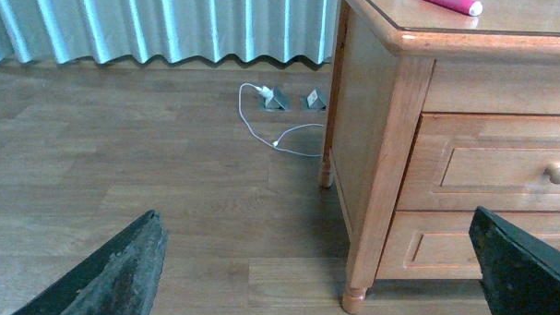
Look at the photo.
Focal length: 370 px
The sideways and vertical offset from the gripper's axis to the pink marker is 202mm to the right and 6mm up.
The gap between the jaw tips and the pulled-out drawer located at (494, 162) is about 444mm.
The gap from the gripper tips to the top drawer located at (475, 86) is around 373mm.
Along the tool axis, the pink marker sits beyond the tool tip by 373mm.
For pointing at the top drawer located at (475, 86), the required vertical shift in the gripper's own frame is down.
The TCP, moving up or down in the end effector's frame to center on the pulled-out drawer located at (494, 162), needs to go 172mm down.
